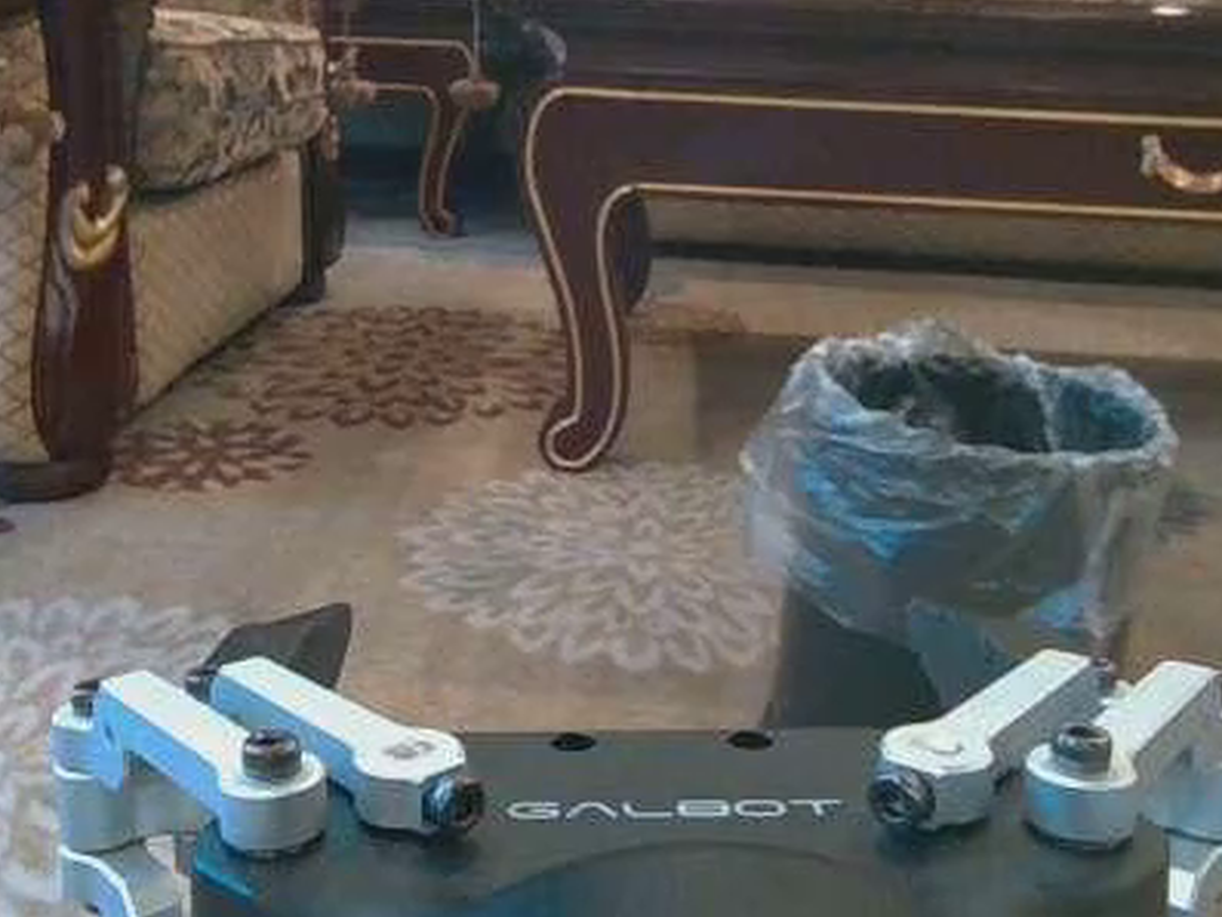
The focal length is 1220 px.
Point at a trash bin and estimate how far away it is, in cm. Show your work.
Position in the image: (952, 493)
Opposite edges: (749, 540), (1165, 497)
Span in the image = sqrt((1165 - 749)^2 + (540 - 497)^2) = 418 px
Real span: about 24.1 cm
Depth = focal length * real span / span in the image = 1220 * 24.1 / 418 = 70.3 cm
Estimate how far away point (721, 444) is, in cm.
144.3
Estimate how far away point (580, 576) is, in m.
1.10
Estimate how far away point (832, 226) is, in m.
2.34
